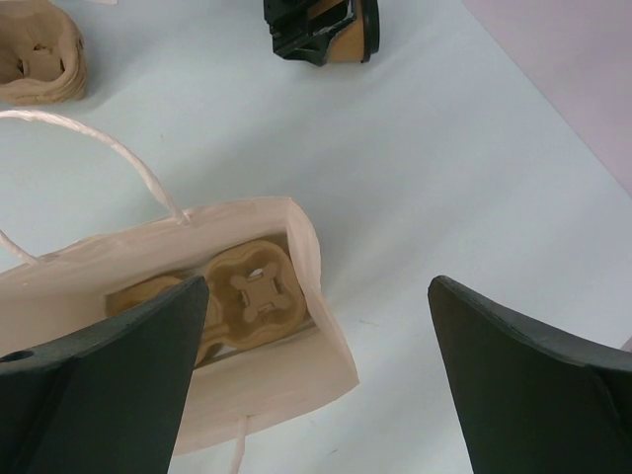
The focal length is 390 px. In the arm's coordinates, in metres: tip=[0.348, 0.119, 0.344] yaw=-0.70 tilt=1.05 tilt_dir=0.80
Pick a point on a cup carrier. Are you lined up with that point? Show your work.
Cup carrier: at (248, 286)
Spot straight below the gripper: (287, 286)
Gap right in the image ≈ -0.041 m
Gap up in the image ≈ -0.001 m
Image right, in the arm's axes = (cos(yaw), sin(yaw)) = (cos(-0.70), sin(-0.70)) = (0.765, -0.644)
Image up, in the arm's axes = (-sin(yaw), cos(yaw)) = (0.644, 0.765)
Move = gap right × image right + gap up × image up = -0.041 × (0.765, -0.644) + (-0.001) × (0.644, 0.765) = (-0.032, 0.026) m
Target = tip + move = (0.348, 0.119) + (-0.032, 0.026) = (0.316, 0.145) m
Length of the move = √((-0.032)² + 0.026²) = 0.041 m
Lined up (within 0.02 m)? 0.041 ≥ 0.02, so no
